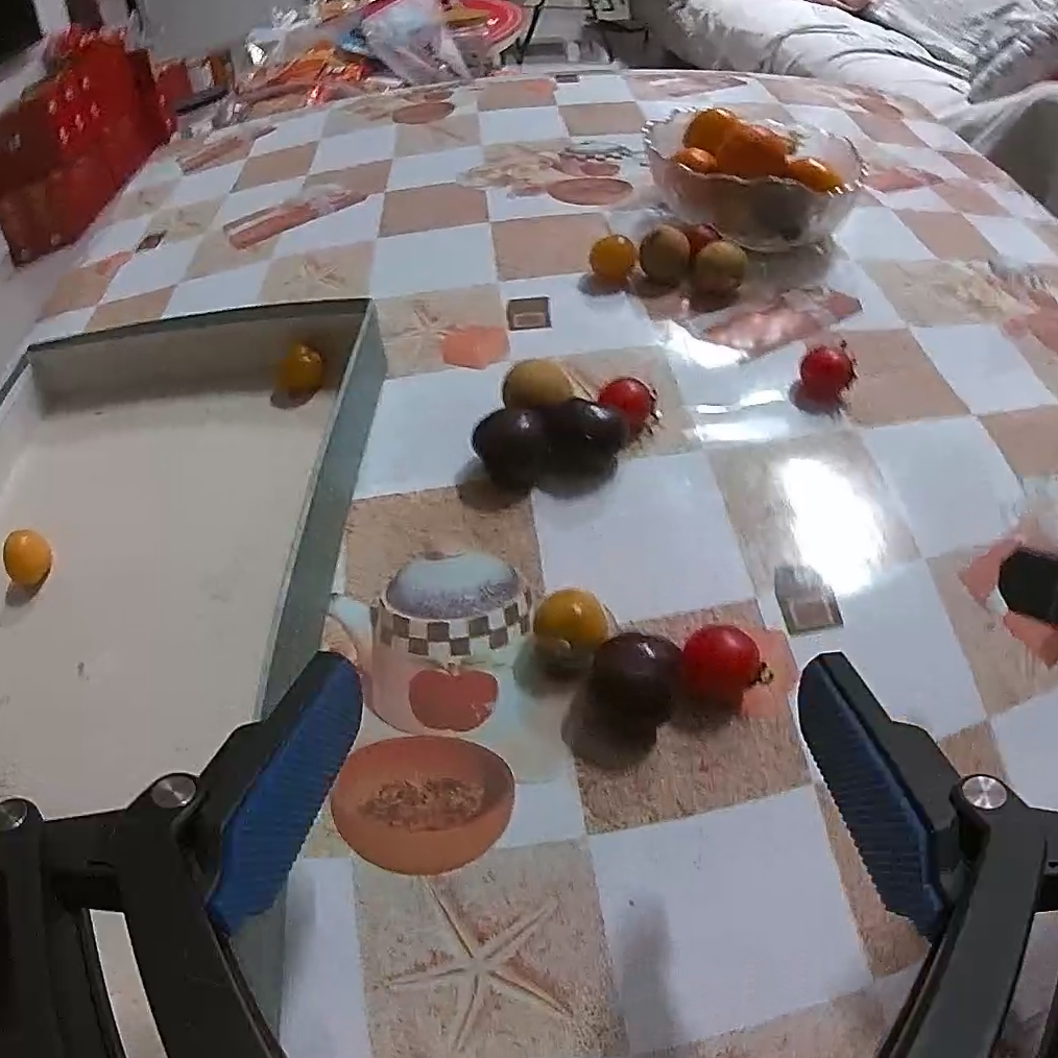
I'm about to grab the dark purple fruit seen at (511, 443). How wide is it? Give it in centimetres. -> Roughly 2.6 centimetres.
How far do you reckon the small round orange fruit seen at (37, 566) is from the red tomato seen at (720, 655)? Give it in centimetres. -> Roughly 25.2 centimetres.
The dark purple fruit seen at (511, 443) — depth? Give it in centimetres. -> Roughly 21.6 centimetres.
